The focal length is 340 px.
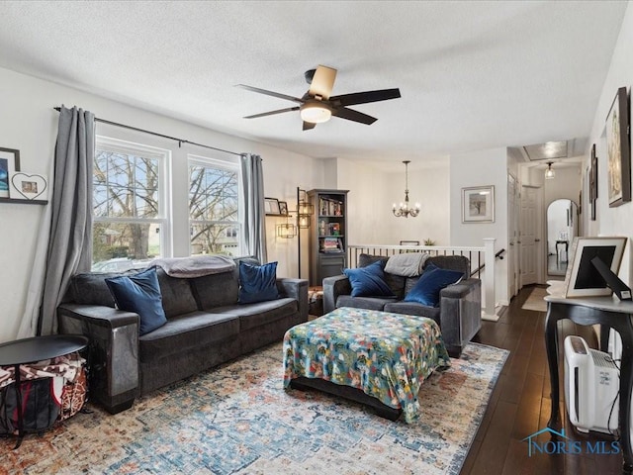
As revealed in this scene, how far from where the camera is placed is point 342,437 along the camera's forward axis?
2.00 metres

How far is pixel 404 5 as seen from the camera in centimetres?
192

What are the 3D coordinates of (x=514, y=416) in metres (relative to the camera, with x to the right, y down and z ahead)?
(1.28, 1.15, 2.21)

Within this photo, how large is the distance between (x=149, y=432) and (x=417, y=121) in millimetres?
3857

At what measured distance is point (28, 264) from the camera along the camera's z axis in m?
2.75

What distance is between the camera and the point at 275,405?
7.86ft

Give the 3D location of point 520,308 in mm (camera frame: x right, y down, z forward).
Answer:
(3108, 1076, 5219)

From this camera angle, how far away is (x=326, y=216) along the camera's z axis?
18.4 ft

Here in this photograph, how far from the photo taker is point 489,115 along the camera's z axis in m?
3.80

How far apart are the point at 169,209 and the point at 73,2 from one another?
7.31 ft

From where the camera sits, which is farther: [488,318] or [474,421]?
[488,318]

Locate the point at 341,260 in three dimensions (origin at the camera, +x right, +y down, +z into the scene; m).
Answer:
(0.42, 0.38, 5.66)

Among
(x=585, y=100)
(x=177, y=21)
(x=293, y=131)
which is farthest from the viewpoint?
(x=293, y=131)

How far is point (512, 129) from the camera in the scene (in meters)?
4.32

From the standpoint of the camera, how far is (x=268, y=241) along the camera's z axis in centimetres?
508

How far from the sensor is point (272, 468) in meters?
1.75

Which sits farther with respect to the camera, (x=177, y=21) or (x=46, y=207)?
(x=46, y=207)

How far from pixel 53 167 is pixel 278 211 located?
2797 mm

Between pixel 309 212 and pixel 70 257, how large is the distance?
340cm

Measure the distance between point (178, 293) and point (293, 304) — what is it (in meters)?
1.20

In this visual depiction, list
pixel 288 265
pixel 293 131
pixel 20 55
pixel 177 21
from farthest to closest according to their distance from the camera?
1. pixel 288 265
2. pixel 293 131
3. pixel 20 55
4. pixel 177 21

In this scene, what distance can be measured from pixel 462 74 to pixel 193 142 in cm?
294

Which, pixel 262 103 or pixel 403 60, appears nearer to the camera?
pixel 403 60
